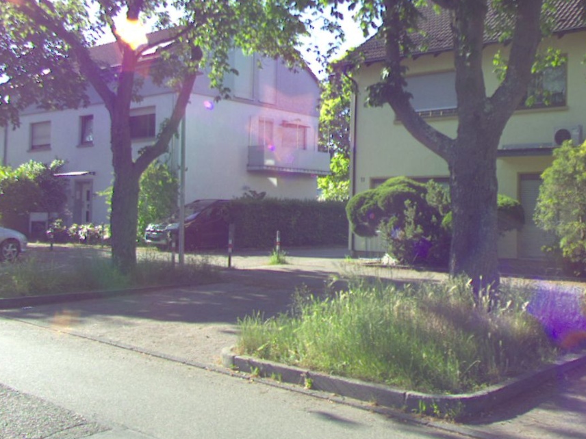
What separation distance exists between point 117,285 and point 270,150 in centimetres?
1845

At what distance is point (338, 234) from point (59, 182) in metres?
13.7

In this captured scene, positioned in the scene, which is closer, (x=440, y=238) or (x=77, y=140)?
(x=440, y=238)

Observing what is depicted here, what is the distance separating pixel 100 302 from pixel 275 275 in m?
5.17

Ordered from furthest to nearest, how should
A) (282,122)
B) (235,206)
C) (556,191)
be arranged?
(282,122), (235,206), (556,191)

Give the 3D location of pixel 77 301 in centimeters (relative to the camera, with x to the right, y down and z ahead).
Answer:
(-365, 134, 1197)

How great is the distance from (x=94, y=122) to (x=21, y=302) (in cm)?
2096

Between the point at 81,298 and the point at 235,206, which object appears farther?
the point at 235,206

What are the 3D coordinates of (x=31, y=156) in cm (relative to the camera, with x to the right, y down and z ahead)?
(-1286, -310, 3453)

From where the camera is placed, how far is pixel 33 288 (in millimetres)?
11869

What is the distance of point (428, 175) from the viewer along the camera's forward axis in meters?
19.6

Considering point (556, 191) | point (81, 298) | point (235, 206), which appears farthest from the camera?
point (235, 206)

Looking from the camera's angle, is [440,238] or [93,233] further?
[93,233]

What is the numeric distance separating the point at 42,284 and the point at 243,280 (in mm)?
4259

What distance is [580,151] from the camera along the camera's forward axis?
14.2 meters

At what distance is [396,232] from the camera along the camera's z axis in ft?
56.5

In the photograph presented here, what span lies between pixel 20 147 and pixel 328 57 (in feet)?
81.0

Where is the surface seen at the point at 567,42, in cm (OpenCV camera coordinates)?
(702, -441, 1690)

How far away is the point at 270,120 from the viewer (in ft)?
101

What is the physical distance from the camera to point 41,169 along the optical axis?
3386 cm

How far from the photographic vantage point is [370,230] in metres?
18.1

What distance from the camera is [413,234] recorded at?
16.5 metres

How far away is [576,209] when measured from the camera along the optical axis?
47.2 feet
